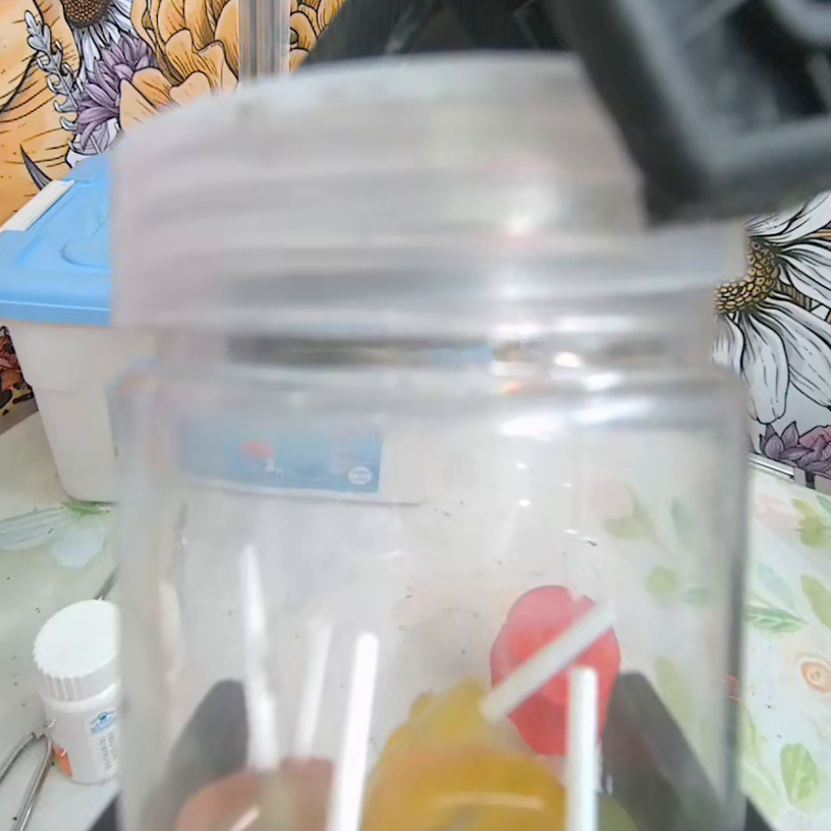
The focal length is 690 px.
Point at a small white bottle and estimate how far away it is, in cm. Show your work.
Pixel: (76, 647)
Edges: (75, 603), (75, 781)
Size in pixels = 781 - 603 = 178 px
Real size: about 8.9 cm
Depth = focal length * real size / size in pixels = 690 * 8.9 / 178 = 34.5 cm
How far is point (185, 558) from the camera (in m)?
0.061
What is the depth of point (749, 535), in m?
0.561
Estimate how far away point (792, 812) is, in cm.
38.5
